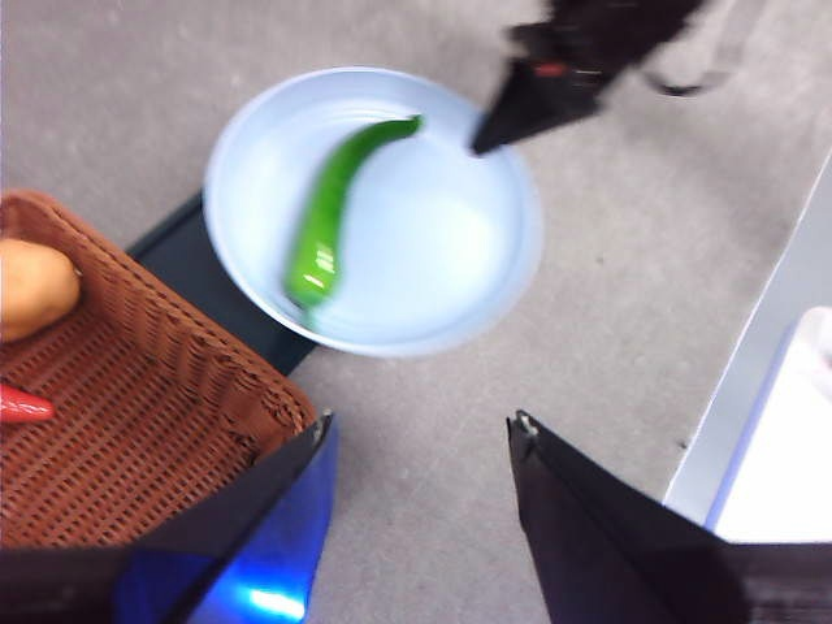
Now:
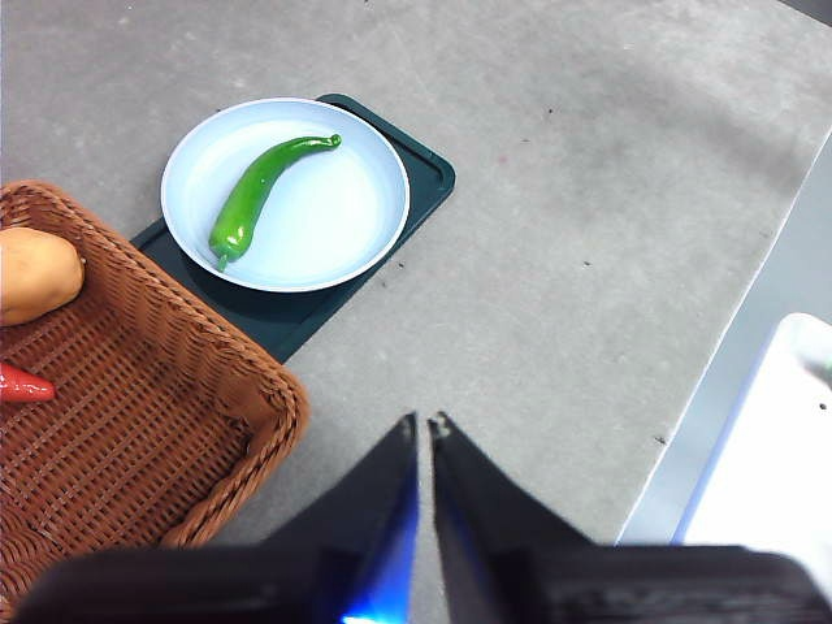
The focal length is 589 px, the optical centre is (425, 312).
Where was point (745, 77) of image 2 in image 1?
[759, 60]
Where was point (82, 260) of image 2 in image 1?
[77, 272]
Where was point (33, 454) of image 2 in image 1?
[33, 476]
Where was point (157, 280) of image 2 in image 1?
[155, 292]
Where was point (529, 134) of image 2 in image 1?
hidden
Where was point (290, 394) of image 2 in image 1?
[296, 409]
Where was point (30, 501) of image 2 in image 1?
[32, 525]
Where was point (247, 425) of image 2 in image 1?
[253, 441]
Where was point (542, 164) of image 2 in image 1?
[551, 157]
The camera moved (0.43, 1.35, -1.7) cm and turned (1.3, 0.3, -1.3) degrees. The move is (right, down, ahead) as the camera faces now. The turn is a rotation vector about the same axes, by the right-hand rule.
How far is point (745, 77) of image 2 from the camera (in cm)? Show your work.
Match in image 1: (759, 60)
Lens distortion: small
With the camera's turn undone = (759, 60) rotated by (-1.3, -0.3, 1.3) degrees = (757, 84)
Parallax in x = 757 - 745 = 12 px
Pixels from centre = 757 - 425 = 332 px
Depth = (focal length * move right - pixels from centre * move ahead) / parallax = (589 * 0.43 - 332 * (-1.7)) / 12 = (253.27 - (-564.4)) / 12 = 817.67 / 12 = 68.1 cm
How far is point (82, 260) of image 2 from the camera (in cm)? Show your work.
Match in image 1: (77, 272)
Lens distortion: small
With the camera's turn undone = (77, 272) rotated by (-1.3, -0.3, 1.3) degrees = (74, 277)
Parallax in y = 277 - 260 = 17 px
Pixels from centre = 277 - 312 = -35 px
Depth = (focal length * move down - pixels from centre * move ahead) / parallax = (589 * 1.35 - (-35) * (-1.7)) / 17 = (795.15 - 59.5) / 17 = 735.65 / 17 = 43.3 cm
